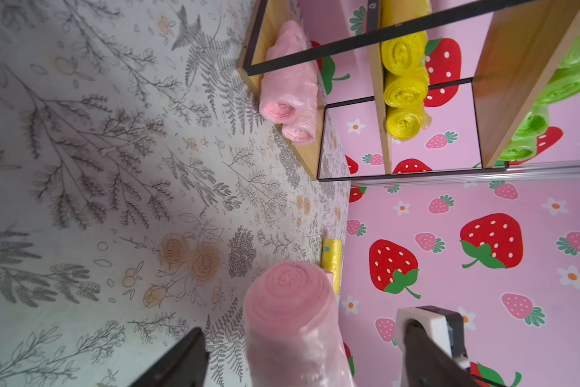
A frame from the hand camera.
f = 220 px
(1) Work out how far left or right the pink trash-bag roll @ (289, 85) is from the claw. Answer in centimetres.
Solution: About 2.7 centimeters to the left.
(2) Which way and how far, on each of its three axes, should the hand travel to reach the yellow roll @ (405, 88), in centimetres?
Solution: I'd say 12.0 centimeters to the right, 8.7 centimeters up and 24.9 centimeters forward.
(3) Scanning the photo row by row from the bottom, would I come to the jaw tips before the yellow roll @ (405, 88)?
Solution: Yes.
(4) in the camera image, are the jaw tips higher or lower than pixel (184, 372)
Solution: The jaw tips are higher in the camera image.
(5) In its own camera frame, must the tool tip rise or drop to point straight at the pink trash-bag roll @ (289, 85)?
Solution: I'd say up.
